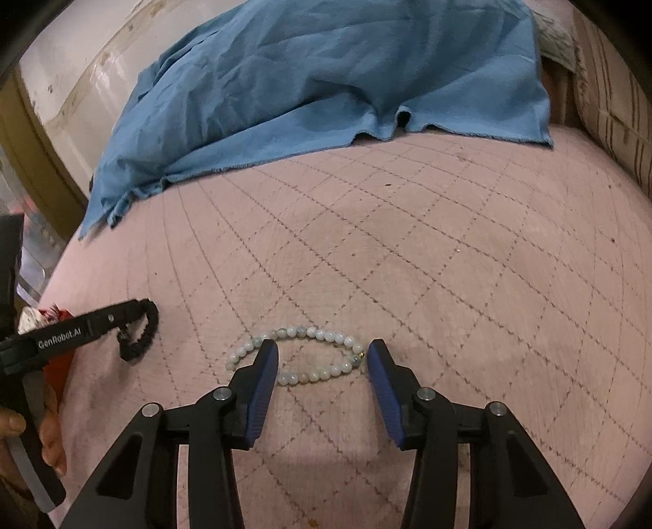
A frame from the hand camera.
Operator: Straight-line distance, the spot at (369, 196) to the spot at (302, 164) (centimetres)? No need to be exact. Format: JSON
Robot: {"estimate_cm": 11}
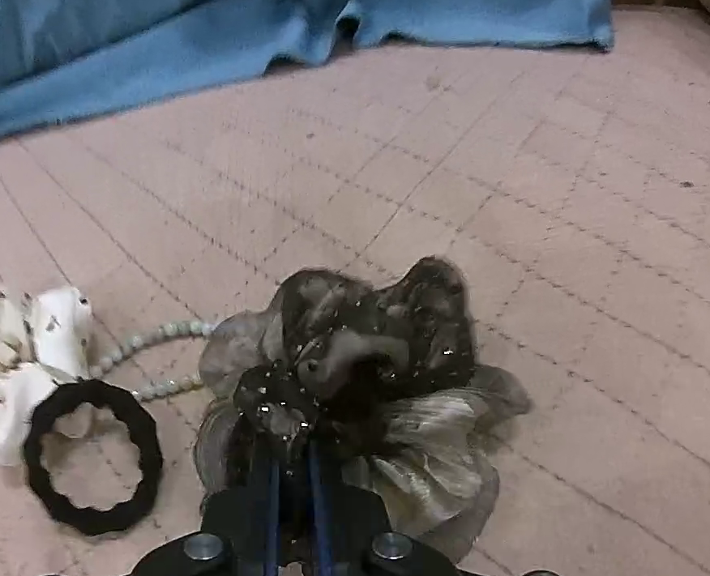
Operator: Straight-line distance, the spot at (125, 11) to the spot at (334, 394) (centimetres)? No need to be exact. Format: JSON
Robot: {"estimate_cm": 40}
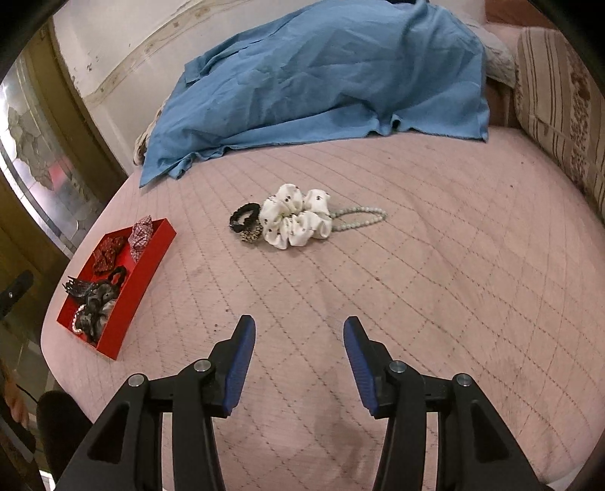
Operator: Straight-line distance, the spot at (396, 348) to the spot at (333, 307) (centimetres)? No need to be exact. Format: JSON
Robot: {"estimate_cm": 7}
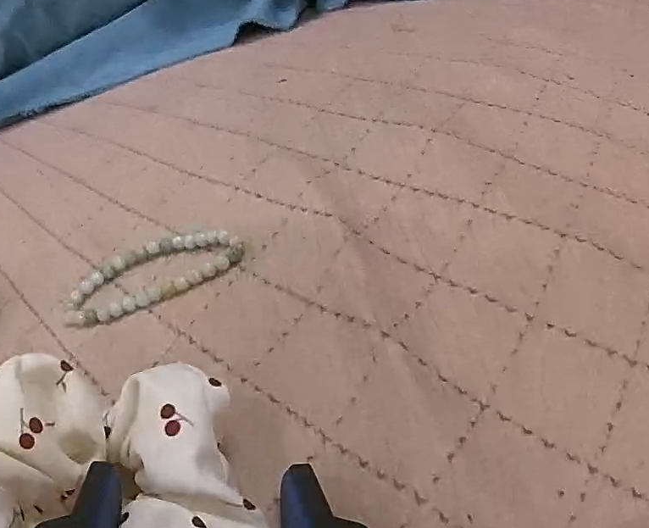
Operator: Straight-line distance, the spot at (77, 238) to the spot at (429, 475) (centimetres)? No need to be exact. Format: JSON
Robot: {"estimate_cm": 20}
